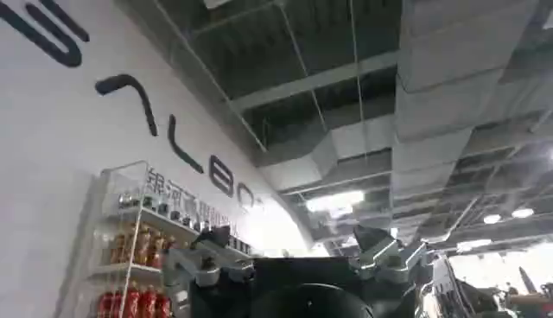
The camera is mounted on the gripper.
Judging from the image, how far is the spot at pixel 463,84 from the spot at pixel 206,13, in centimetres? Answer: The spot at pixel 463,84 and the spot at pixel 206,13 are 190 cm apart.
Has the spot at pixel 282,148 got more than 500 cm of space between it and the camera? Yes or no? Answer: no
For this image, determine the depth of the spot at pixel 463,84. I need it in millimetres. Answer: The estimated depth of the spot at pixel 463,84 from the camera is 1934 mm.
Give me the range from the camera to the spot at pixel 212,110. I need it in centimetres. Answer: The range from the camera to the spot at pixel 212,110 is 227 cm.
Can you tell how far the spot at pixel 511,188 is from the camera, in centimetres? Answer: In this image, the depth of the spot at pixel 511,188 is roughly 337 cm.
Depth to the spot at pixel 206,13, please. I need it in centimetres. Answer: The depth of the spot at pixel 206,13 is 203 cm.
